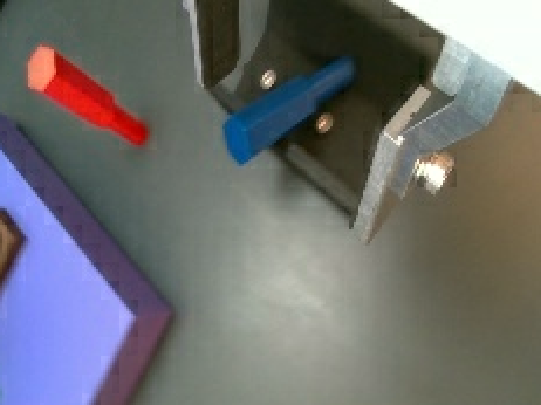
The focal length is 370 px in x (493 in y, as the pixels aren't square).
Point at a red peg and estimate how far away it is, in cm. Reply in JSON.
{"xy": [52, 76], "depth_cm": 21.6}
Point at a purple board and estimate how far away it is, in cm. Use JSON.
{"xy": [73, 328], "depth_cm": 24.6}
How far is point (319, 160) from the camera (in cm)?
26.2
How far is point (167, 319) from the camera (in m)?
0.279
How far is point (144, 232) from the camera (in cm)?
30.2
